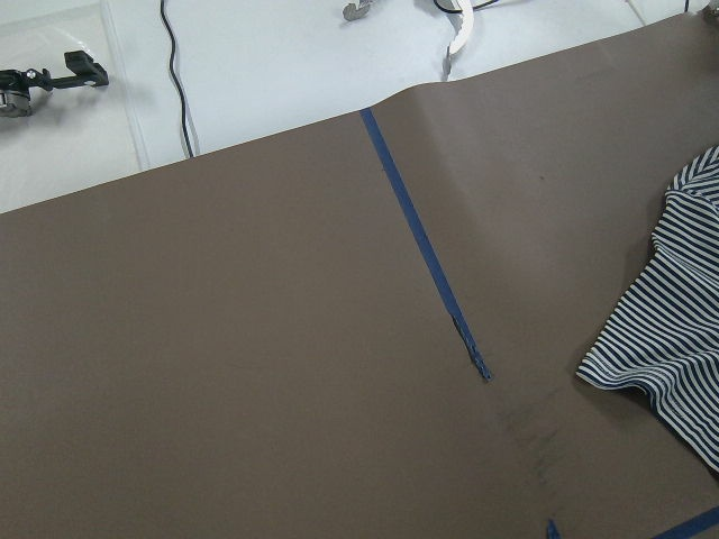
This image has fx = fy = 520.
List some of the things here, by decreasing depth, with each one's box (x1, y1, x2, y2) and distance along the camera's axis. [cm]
clear plastic sheet: [0, 3, 144, 212]; 55.4 cm
striped cloth: [577, 146, 719, 472]; 40.9 cm

